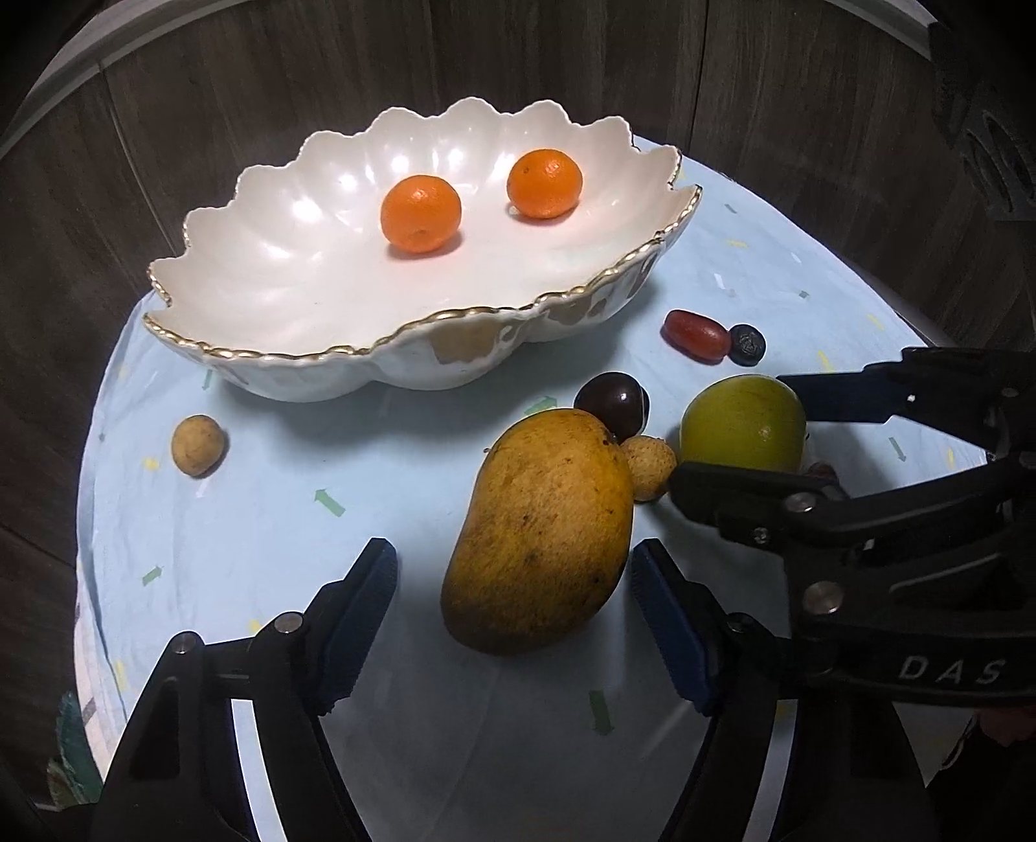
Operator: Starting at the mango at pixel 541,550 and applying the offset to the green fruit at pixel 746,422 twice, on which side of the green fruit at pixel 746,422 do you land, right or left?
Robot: right
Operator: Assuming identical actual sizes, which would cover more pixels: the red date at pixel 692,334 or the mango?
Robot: the mango
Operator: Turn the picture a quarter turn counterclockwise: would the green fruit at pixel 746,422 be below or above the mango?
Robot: above
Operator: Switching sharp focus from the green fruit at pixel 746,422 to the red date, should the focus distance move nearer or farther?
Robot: farther
